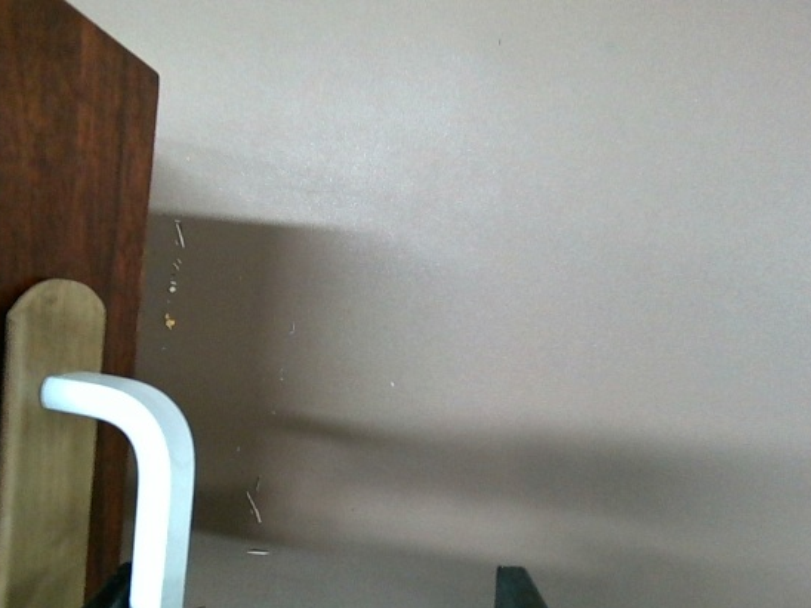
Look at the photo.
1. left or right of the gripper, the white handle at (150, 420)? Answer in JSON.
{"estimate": "left"}
